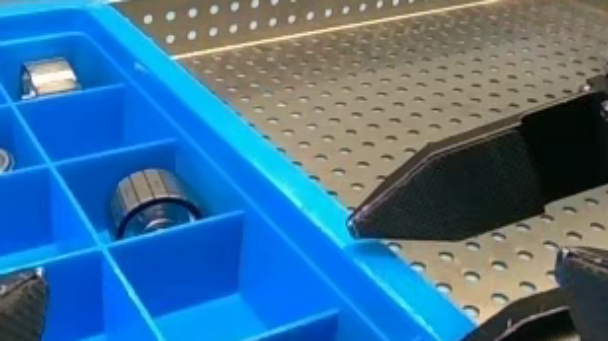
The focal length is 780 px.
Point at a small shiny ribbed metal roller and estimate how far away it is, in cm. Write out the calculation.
Position in the image: (151, 202)
Opposite edges: (110, 210), (187, 191)
Apparent size = √((187 - 110)² + (210 - 191)²) = 79 px
Physical size ≈ 2.8 cm
Depth = focal length × physical size / apparent size = 780 × 2.8 / 79 = 27.6 cm
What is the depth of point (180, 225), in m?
0.274
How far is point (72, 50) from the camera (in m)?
0.375
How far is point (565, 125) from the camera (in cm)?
18.8
